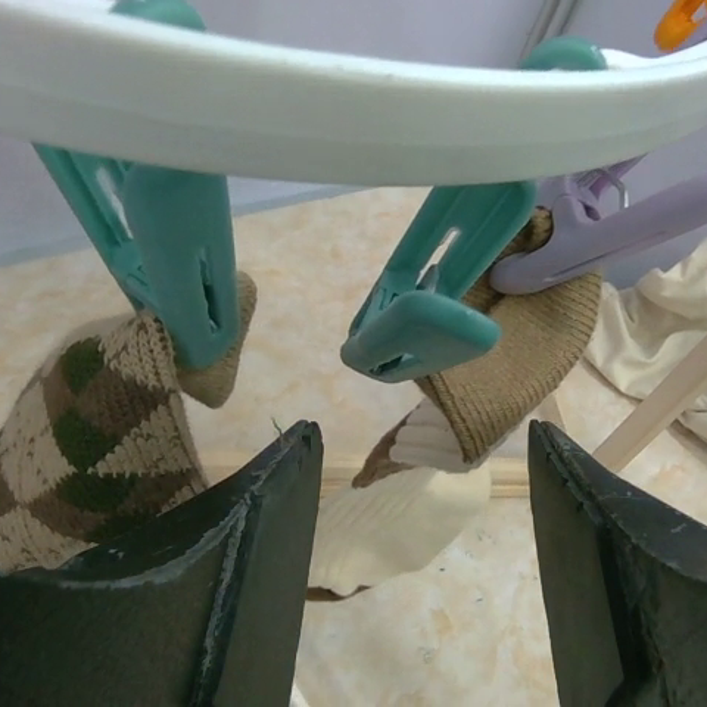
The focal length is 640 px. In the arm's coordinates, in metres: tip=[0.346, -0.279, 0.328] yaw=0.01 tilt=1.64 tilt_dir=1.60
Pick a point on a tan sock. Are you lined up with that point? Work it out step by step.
Tan sock: pixel (517, 361)
Spot straight below the gripper: (424, 436)
Gap right in the picture ≈ 0.014 m
Gap up in the picture ≈ 0.005 m
Picture right, in the arm's axes = (cos(yaw), sin(yaw)) = (cos(0.01), sin(0.01)) = (1.000, 0.010)
Picture up, in the arm's axes = (-sin(yaw), cos(yaw)) = (-0.010, 1.000)
Move = gap right × picture right + gap up × picture up = 0.014 × (1.000, 0.010) + 0.005 × (-0.010, 1.000) = (0.014, 0.005) m
New position = tip + move = (0.346, -0.279) + (0.014, 0.005) = (0.360, -0.274) m
Length of the move = √(0.014² + 0.005²) = 0.015 m
Lined up (within 0.02 m)? 0.015 < 0.02, so yes
